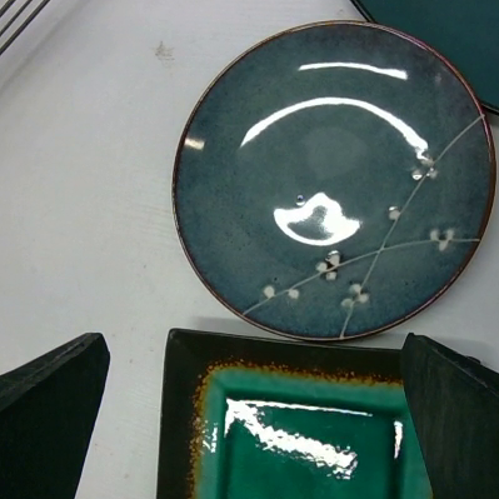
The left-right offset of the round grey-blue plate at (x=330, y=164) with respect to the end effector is five centimetres to the right.
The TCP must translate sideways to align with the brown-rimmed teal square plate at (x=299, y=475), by three centimetres to the right.
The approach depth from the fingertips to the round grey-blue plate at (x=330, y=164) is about twenty centimetres.
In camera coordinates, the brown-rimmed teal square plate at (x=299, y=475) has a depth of thirty-three centimetres.
